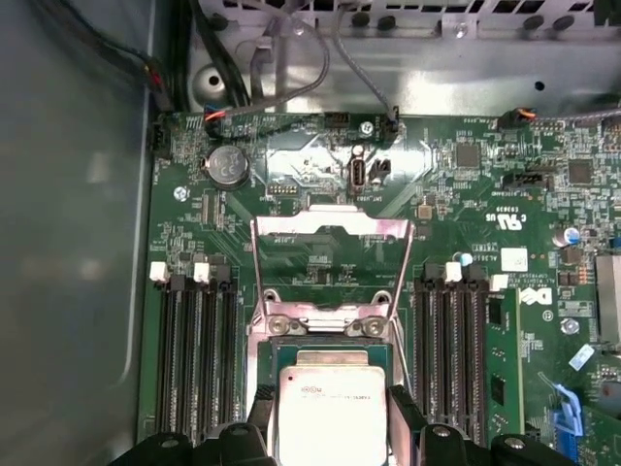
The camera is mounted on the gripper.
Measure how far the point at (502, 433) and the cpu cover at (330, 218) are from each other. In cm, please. I'd say 12.1 centimetres.
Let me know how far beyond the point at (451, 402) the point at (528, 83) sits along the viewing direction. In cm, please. Around 3.4 centimetres deeper.
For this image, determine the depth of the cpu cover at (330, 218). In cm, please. Looks like 14.0 centimetres.
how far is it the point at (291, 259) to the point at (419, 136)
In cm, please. About 9.2 centimetres apart.
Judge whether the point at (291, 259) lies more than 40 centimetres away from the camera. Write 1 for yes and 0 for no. 0
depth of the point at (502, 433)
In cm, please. Somewhere near 16.4 centimetres.
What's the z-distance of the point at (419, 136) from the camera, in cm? 19.8 centimetres or so.
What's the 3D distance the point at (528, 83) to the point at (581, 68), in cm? roughly 3.2 centimetres
